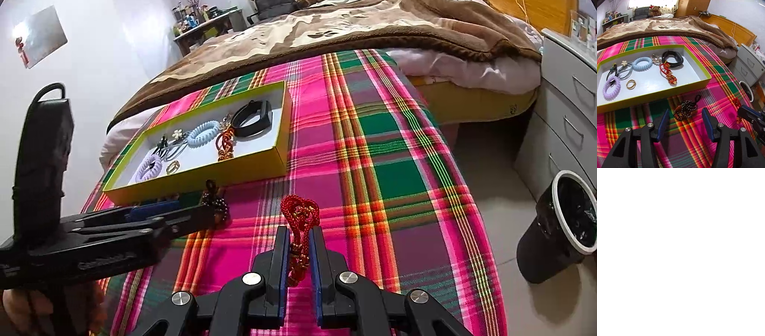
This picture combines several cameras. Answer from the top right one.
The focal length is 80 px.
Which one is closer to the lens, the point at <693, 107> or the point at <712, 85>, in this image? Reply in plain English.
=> The nearer one is the point at <693, 107>.
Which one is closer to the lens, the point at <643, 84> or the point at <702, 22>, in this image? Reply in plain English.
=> The nearer one is the point at <643, 84>.
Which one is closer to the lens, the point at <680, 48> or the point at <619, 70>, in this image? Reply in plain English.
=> The nearer one is the point at <619, 70>.
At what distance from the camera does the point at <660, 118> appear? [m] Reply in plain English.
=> I'd say 0.090 m.
